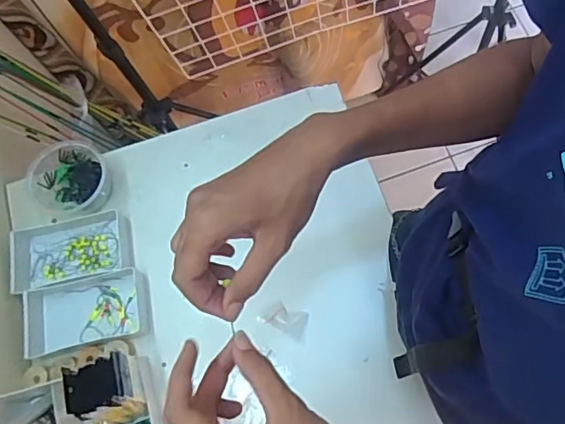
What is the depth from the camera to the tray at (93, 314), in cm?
67.9
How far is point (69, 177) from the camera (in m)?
0.71
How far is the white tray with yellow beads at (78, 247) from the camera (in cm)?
70.7
